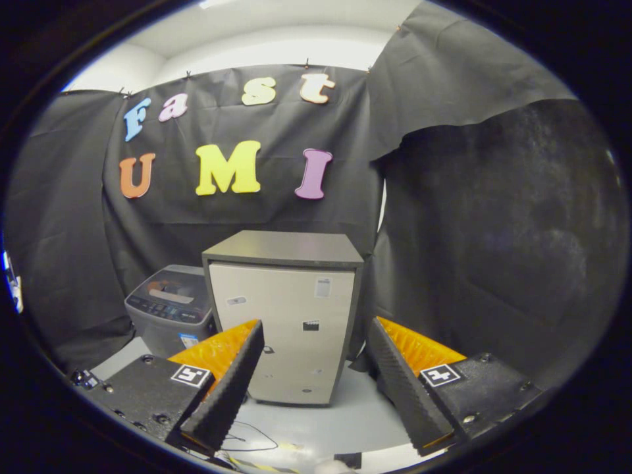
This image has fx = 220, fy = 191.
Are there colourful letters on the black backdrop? Yes, colourful letters are attached to the black backdrop.
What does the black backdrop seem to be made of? Creased fabric or similar sheeting
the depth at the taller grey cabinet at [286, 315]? 0.466 m
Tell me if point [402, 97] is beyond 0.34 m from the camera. yes
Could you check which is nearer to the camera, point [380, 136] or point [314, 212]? point [380, 136]
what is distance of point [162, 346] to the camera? 0.554 m
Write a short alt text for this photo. A fisheye view from a two-fingered gripper facing a cabinet and a smaller grey appliance in a black-draped room.
